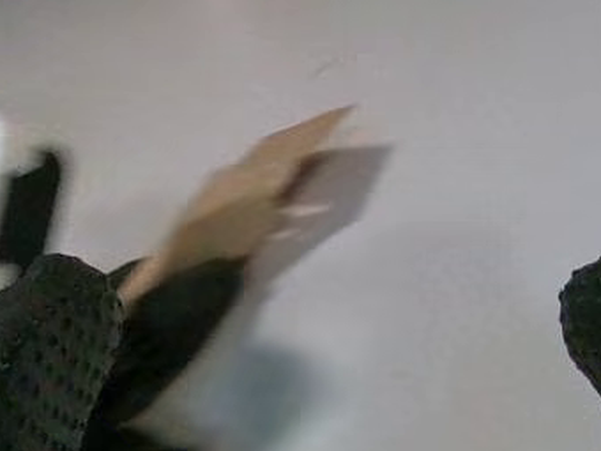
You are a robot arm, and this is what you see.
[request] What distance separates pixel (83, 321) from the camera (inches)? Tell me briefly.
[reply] 3.7 inches, roughly.
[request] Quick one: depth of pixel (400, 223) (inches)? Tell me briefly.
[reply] Close to 11.4 inches.
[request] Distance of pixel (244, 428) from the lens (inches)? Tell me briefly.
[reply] Around 9.0 inches.
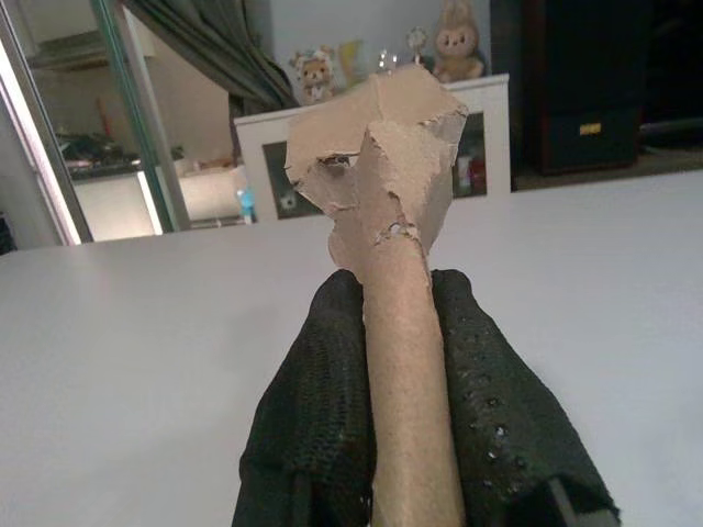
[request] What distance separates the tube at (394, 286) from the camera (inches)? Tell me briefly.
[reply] 3.0 inches, roughly.
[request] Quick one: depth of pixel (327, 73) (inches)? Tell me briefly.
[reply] Close to 46.9 inches.
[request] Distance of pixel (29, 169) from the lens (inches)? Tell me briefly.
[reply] Around 55.3 inches.
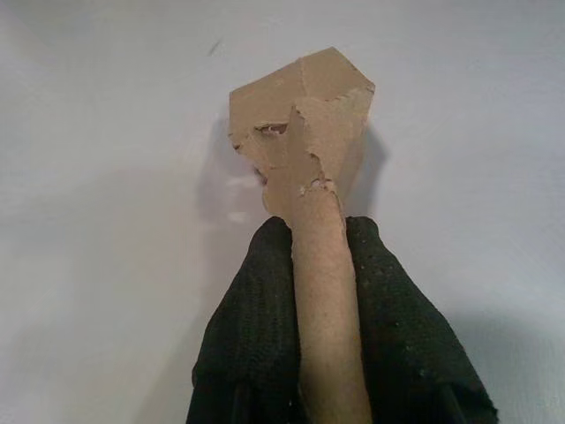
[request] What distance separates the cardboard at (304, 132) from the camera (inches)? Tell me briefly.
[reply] 3.6 inches, roughly.
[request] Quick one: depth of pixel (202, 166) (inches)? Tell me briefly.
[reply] Close to 6.5 inches.
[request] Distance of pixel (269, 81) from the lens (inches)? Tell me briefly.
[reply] Around 5.6 inches.
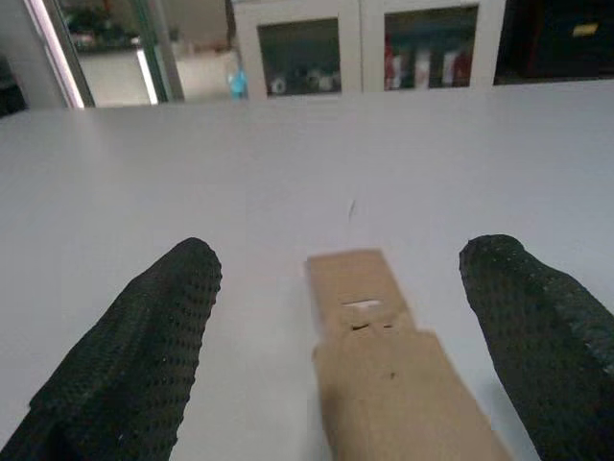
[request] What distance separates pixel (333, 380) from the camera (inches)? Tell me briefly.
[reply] 6.3 inches, roughly.
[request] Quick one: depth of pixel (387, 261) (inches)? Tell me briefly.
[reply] Close to 10.1 inches.
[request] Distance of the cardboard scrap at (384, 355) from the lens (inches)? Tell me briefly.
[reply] Around 6.5 inches.
